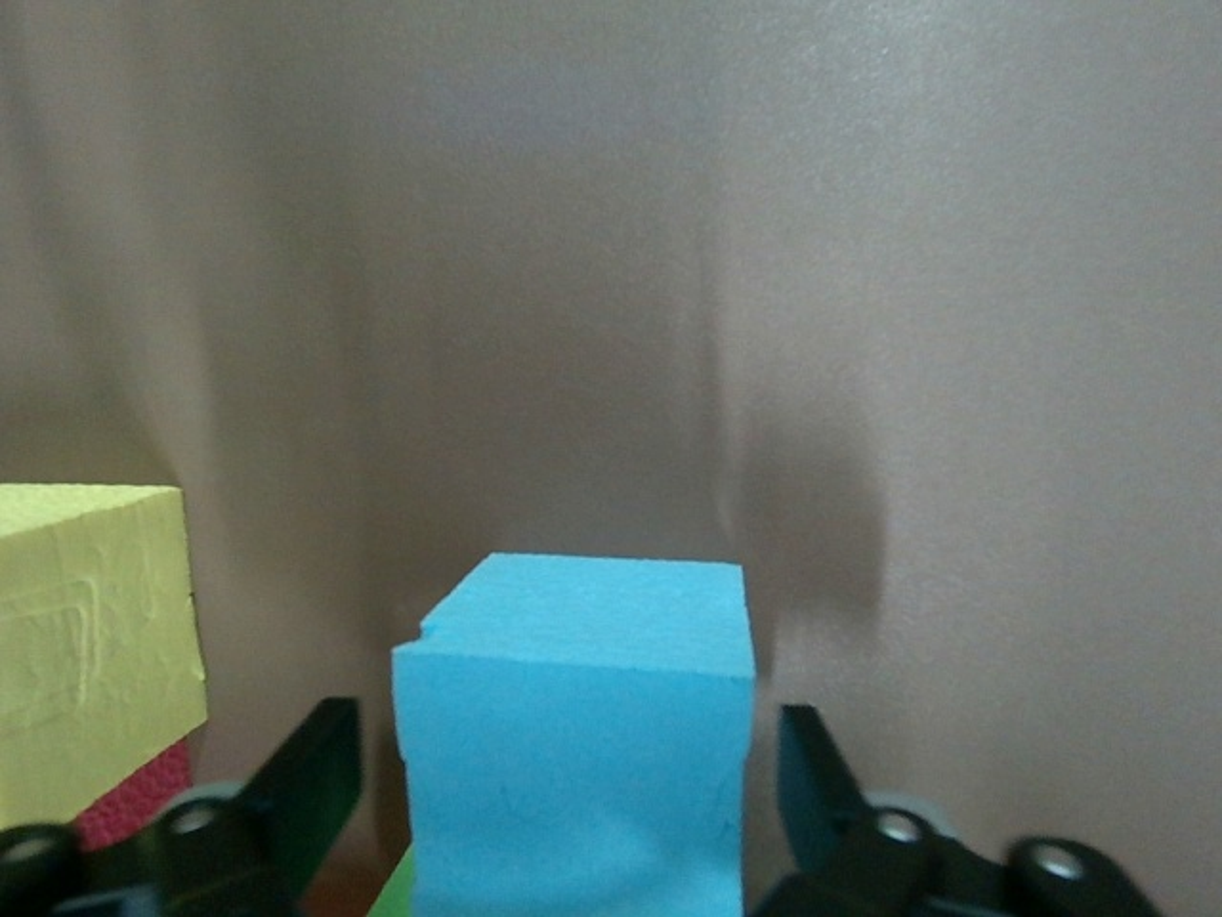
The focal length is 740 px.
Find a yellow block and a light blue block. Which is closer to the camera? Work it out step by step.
Yellow block: at (100, 644), depth ~ 15.9 cm
Light blue block: at (575, 688), depth ~ 11.4 cm
Comparison: 11.4 < 15.9
Closer to the camera: light blue block
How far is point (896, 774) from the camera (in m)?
0.172
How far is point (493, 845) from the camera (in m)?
0.121
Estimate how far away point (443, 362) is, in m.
0.169
